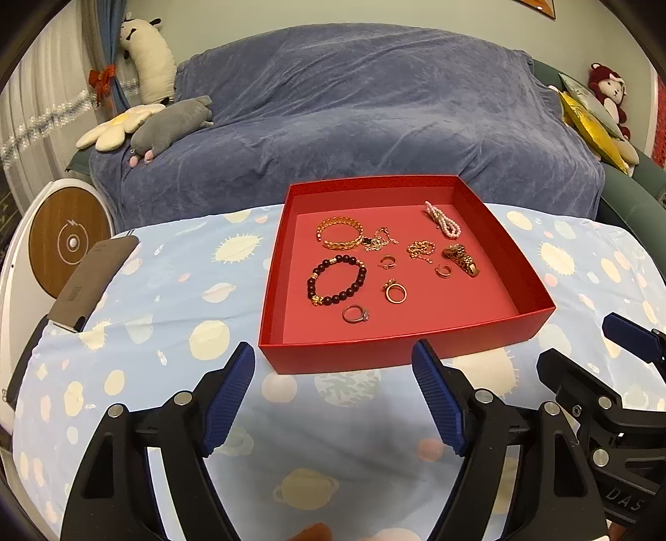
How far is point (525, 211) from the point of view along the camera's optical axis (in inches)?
13.28

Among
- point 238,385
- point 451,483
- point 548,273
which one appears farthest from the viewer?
point 548,273

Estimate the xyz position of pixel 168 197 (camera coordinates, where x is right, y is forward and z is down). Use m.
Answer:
(-0.616, 0.781, -0.305)

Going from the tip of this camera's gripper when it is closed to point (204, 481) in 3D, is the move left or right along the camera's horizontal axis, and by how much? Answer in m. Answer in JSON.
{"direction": "left", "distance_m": 0.029}

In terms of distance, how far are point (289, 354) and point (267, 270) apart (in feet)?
0.447

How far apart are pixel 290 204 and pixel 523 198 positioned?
81.5 centimetres

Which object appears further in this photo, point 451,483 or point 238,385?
point 451,483

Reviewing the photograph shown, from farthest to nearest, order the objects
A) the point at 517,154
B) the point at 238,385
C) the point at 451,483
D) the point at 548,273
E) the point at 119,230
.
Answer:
the point at 119,230
the point at 517,154
the point at 548,273
the point at 451,483
the point at 238,385

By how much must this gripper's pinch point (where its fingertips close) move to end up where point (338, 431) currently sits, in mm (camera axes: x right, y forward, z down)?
(3, 34, 76)

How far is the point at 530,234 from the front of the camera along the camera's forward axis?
302 mm

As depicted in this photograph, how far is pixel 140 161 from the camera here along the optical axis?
0.777 m

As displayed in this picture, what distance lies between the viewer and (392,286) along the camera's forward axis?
247mm

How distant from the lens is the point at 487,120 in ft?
2.435

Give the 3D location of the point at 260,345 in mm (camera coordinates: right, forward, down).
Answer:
(-49, 165, 44)

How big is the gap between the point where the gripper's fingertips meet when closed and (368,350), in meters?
0.049

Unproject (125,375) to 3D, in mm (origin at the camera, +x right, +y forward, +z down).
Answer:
(-223, 194, 103)

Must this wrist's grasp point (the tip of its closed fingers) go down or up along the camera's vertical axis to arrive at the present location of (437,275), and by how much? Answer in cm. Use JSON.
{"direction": "up", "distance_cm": 3.9}

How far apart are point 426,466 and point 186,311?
0.271 m

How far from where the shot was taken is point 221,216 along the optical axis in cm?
37.2

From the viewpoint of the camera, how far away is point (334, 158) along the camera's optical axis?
2.320 feet

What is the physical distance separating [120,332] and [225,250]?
18.0 centimetres

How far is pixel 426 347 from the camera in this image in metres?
0.100

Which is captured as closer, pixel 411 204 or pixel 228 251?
pixel 228 251

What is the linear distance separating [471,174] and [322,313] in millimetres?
723

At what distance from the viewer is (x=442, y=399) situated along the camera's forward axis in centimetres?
7.4

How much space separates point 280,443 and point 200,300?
0.580 ft

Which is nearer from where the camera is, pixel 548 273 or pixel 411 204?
pixel 548 273
